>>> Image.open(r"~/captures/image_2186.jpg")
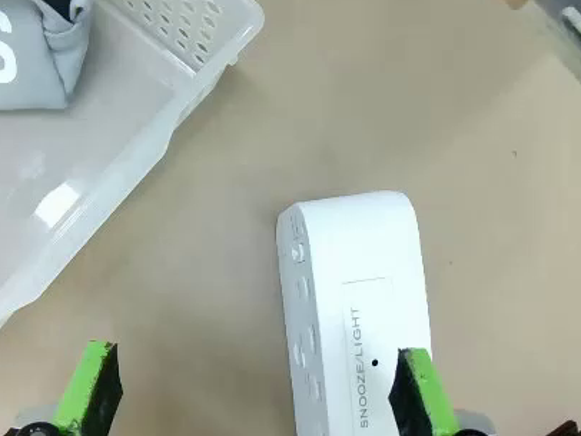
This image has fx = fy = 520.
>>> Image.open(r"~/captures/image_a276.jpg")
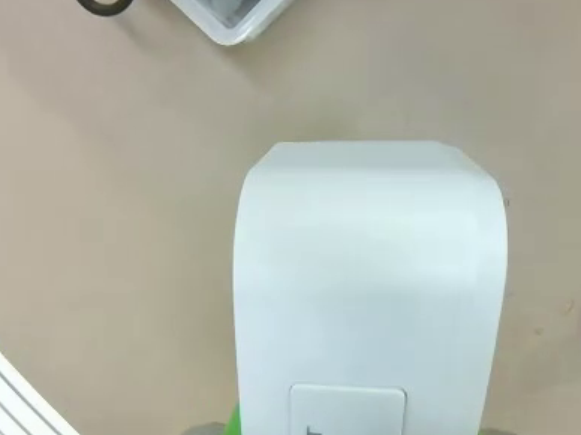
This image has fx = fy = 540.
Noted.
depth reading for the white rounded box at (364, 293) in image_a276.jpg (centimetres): 9
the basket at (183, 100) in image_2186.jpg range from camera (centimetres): 19
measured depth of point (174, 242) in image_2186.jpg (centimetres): 26
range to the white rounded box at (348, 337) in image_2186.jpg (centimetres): 20
